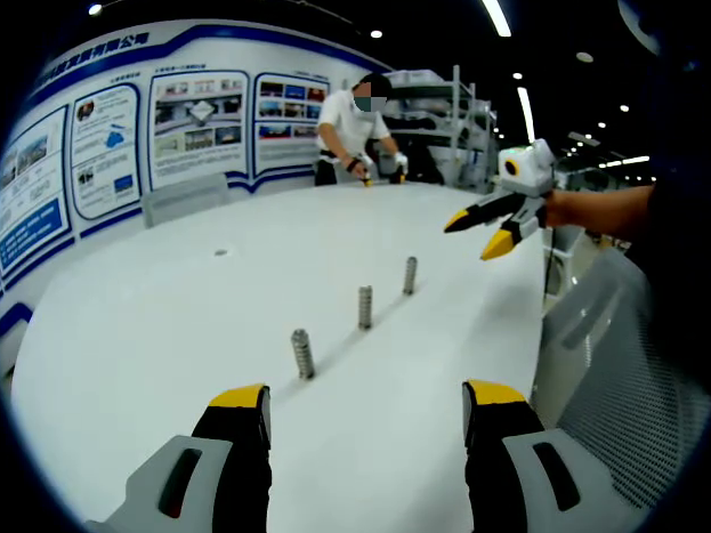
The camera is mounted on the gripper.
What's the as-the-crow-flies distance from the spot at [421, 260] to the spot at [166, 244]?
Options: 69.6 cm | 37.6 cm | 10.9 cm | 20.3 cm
69.6 cm
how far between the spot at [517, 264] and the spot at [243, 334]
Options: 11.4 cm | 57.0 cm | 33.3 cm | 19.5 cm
57.0 cm
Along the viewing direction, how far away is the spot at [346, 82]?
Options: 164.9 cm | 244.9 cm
244.9 cm
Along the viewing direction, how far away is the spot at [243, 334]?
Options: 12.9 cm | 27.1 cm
27.1 cm
